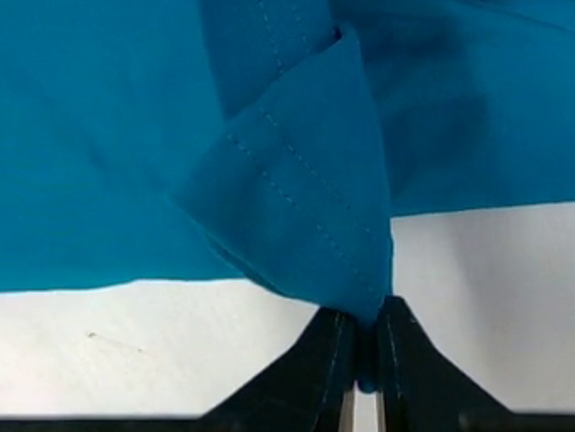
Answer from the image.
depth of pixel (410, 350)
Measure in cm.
9.8 cm
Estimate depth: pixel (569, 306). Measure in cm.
22.6 cm
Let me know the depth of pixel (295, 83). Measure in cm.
13.7 cm
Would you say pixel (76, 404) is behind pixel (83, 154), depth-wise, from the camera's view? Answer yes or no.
yes
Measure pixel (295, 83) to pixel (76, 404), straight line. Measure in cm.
18.0 cm
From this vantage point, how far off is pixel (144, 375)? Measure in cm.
25.5 cm
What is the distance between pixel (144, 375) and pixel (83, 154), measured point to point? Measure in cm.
8.9 cm
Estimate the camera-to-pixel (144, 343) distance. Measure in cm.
24.9 cm
